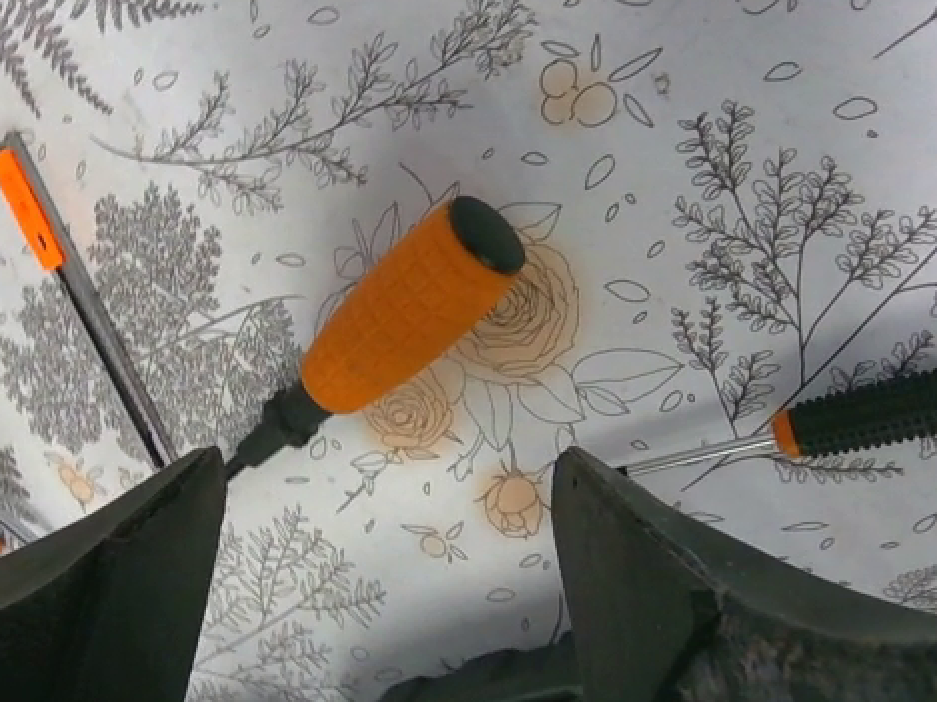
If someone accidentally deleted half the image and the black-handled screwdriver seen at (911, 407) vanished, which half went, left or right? right
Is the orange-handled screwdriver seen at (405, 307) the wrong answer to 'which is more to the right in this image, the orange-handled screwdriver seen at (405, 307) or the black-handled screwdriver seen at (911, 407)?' yes
